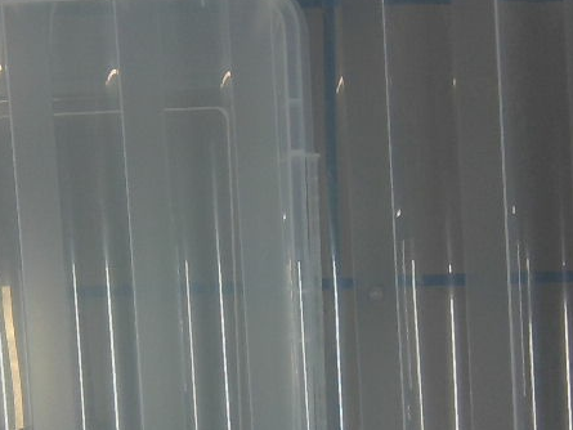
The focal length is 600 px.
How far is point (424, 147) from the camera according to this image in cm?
52.2

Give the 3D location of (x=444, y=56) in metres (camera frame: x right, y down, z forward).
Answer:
(0.133, -0.133, 0.525)

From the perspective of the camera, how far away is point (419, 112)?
0.52 metres

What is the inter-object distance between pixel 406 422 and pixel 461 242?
0.531 ft

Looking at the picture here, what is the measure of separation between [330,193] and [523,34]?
0.21 m

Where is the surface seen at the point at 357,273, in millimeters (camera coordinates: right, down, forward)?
(60, 50, 515)

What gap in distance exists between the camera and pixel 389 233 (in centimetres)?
51.8

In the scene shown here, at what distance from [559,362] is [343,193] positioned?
23.6 cm

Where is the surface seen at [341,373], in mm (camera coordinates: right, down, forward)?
(47, 136, 512)

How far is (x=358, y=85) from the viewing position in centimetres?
51.8

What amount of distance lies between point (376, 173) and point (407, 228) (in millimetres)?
54

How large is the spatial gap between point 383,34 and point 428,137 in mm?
94

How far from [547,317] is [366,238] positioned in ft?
0.56

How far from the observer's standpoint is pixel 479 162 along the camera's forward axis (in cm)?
52.5

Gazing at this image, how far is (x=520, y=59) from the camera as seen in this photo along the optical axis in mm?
530

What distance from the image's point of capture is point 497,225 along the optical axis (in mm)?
525

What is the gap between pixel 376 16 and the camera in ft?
1.71

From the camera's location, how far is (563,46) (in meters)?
0.53
